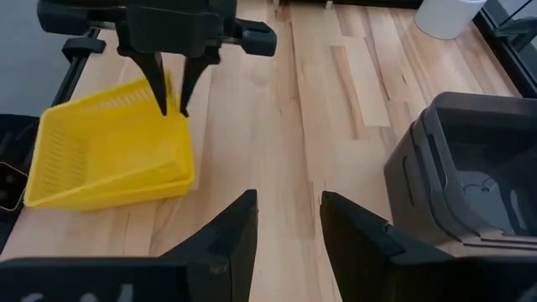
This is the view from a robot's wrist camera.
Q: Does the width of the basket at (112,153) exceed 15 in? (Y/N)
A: N
